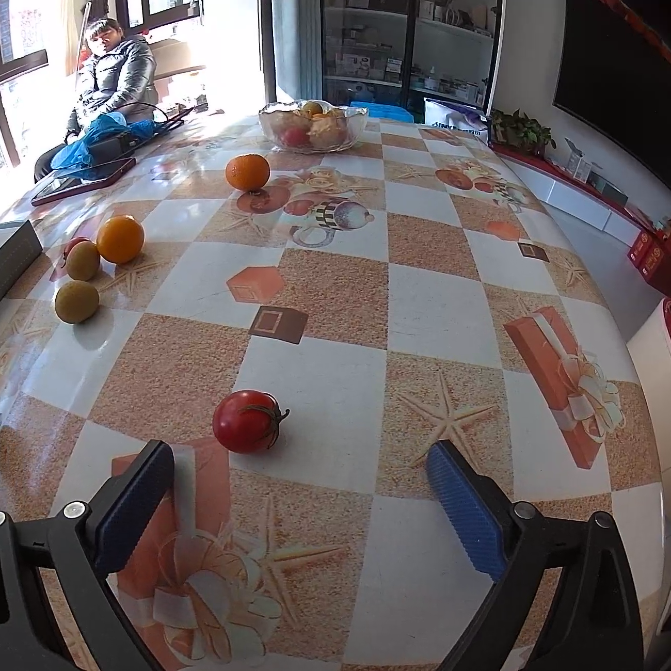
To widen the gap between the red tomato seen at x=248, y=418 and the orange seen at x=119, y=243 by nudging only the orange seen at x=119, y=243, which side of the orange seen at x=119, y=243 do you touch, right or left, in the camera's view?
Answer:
right
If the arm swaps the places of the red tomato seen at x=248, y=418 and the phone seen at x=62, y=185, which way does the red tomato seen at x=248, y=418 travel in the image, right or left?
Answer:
left
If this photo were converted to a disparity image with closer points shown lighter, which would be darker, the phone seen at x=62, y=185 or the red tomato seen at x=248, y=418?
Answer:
the phone
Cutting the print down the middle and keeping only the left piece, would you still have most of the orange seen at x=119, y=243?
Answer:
yes
